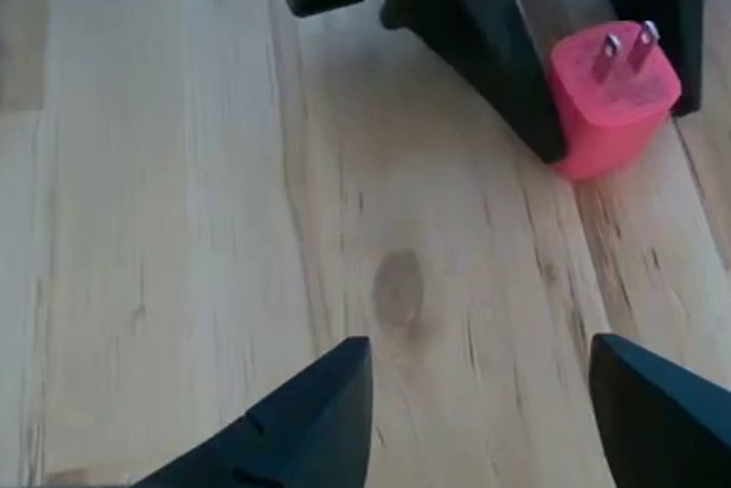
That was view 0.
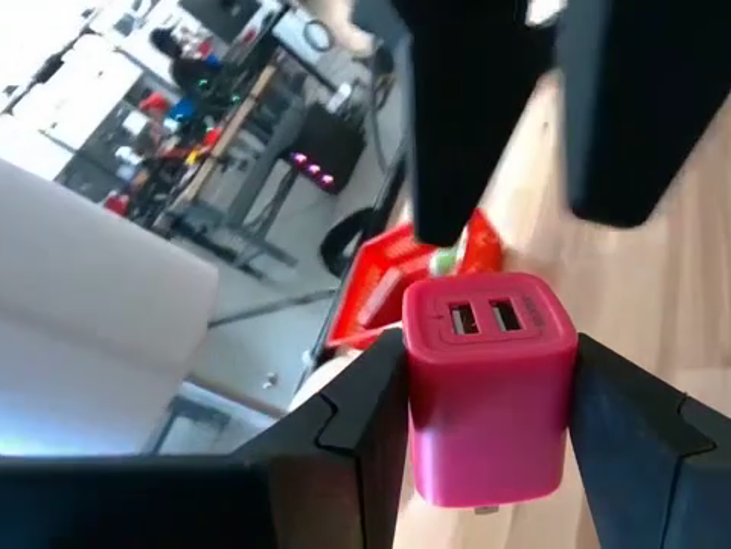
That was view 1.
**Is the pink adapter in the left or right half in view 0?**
right

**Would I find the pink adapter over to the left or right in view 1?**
right

